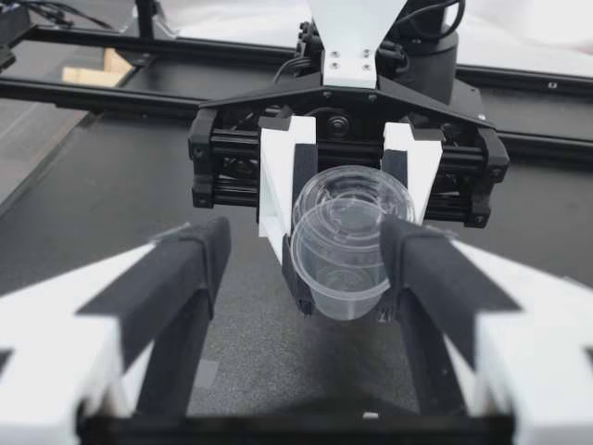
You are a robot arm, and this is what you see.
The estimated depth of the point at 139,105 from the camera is 662 mm.
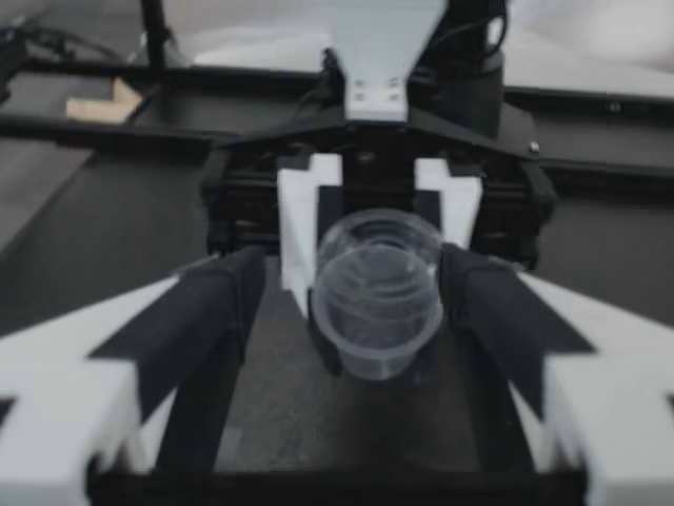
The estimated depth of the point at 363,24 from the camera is 284 mm.
